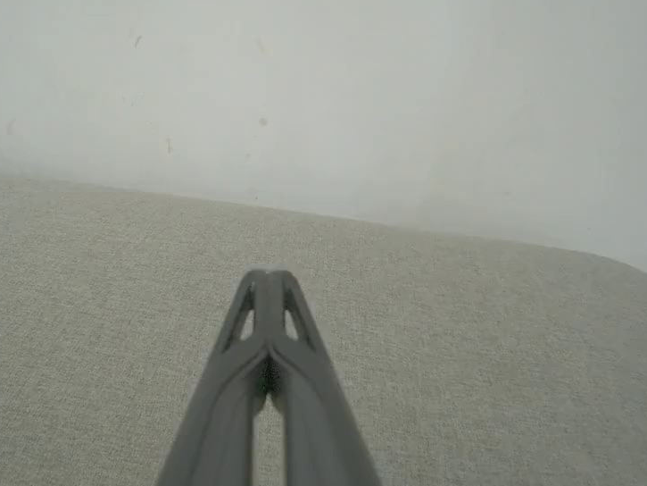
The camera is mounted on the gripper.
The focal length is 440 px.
- Work out how far pixel column 107, row 232 is from the camera's viewpoint.
- 0.362 m
- From where this photo was taken, how far away is pixel column 400, row 341?
- 0.315 m
- in the picture how much farther away pixel column 262, row 45 is than pixel column 101, row 246
- 0.147 m
- Please report the distance between the lens and pixel column 380, row 154.
- 0.568 m
- What's the z-distance of pixel column 113, row 355 from the camera?
- 0.256 m
- Is the gap between the camera and pixel column 286, row 178 smaller than 0.3 m?
- no
- Pixel column 262, row 45 and pixel column 400, row 341: distance?
- 0.364 m
